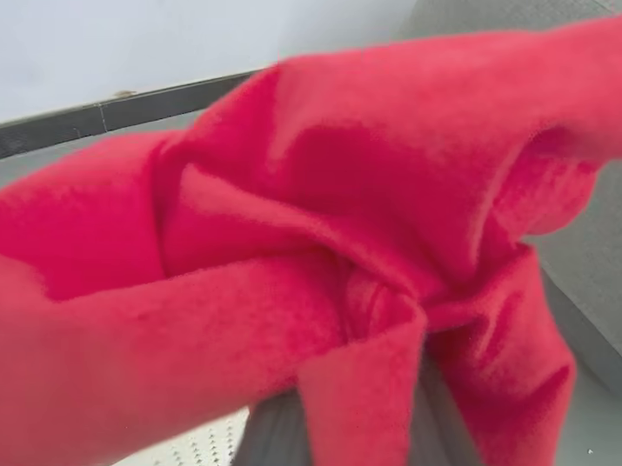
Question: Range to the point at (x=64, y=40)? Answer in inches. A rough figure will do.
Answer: About 18 in.

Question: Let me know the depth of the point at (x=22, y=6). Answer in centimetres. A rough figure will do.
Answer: 42 cm or so.

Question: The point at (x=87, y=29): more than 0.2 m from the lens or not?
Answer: yes

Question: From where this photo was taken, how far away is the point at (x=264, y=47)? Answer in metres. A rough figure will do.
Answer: Depth: 0.60 m.

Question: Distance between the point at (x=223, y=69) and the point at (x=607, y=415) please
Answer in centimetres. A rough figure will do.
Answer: Roughly 64 cm in a straight line.

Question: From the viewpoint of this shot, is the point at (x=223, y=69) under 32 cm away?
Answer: no

